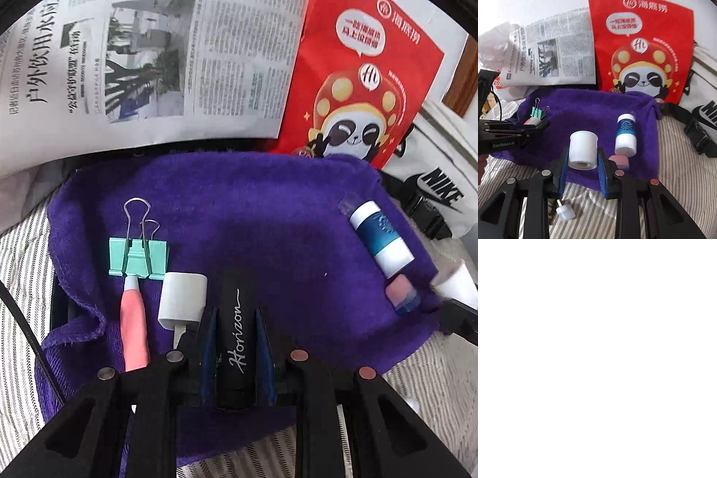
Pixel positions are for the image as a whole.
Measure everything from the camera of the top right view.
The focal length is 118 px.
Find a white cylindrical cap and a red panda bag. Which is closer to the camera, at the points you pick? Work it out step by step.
White cylindrical cap: at (583, 150), depth ~ 10.3 cm
Red panda bag: at (639, 46), depth ~ 18.6 cm
Depths: 10.3 < 18.6
Closer to the camera: white cylindrical cap
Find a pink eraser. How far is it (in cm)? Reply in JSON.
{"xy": [619, 162], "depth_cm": 16.7}
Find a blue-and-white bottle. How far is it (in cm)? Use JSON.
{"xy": [625, 135], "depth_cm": 18.2}
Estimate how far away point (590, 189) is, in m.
0.163
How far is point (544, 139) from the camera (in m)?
0.244
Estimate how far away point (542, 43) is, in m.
0.248
